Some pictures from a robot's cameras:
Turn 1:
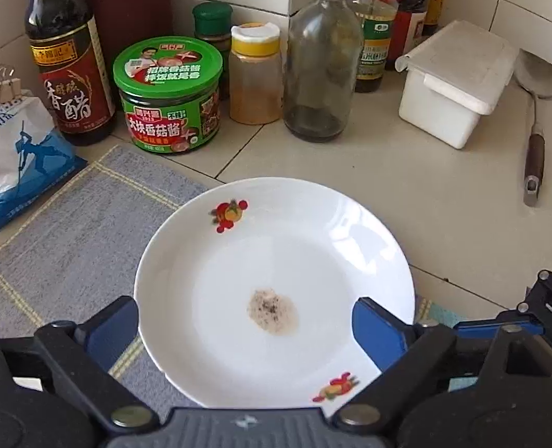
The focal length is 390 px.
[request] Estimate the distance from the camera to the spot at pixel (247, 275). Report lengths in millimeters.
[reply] approx. 280 mm
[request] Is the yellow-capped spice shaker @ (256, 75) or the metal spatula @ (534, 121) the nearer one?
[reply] the yellow-capped spice shaker
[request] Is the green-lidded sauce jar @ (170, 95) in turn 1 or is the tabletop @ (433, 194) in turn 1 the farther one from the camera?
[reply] the tabletop
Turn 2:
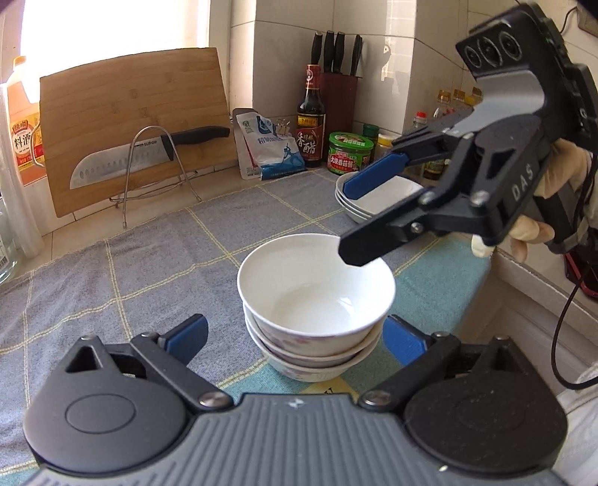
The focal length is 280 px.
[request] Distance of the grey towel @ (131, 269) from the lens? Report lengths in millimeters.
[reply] approx. 316 mm
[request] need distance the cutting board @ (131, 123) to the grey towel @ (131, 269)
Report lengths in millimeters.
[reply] approx. 249 mm
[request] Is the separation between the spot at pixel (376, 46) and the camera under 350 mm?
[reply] nope
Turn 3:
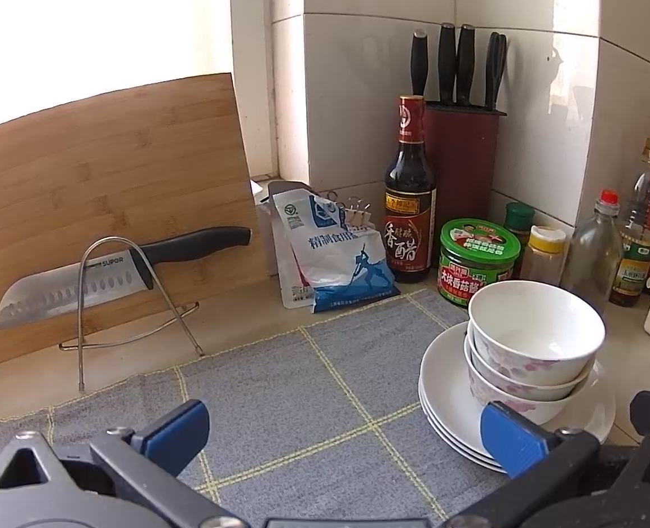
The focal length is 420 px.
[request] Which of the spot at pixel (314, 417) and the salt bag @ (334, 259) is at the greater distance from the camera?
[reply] the salt bag @ (334, 259)
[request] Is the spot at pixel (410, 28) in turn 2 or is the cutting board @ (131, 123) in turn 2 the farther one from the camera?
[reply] the spot at pixel (410, 28) in turn 2
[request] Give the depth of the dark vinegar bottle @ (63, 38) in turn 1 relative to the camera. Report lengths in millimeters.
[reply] approx. 269 mm
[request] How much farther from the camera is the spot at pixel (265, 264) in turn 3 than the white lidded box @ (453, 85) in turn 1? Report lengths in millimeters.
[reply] 131 mm
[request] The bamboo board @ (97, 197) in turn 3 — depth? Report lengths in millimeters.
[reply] approx. 392 mm
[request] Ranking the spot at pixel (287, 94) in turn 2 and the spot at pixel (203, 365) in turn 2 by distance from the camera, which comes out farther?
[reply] the spot at pixel (287, 94) in turn 2
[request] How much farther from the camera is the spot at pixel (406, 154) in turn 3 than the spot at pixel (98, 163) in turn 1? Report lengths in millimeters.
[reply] 156 mm
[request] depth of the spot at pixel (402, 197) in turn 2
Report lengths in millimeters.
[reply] approx. 491 mm
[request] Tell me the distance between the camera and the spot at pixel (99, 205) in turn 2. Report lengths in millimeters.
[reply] approx. 440 mm
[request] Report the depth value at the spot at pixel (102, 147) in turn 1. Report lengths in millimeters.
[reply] approx. 365 mm
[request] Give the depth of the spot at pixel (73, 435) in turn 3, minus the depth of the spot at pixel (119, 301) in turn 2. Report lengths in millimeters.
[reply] 59 mm
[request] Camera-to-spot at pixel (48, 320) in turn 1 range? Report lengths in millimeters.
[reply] approx. 243 mm
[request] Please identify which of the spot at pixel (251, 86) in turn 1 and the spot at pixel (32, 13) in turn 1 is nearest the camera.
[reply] the spot at pixel (32, 13) in turn 1
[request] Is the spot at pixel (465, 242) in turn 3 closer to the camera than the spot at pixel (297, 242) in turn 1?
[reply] nope
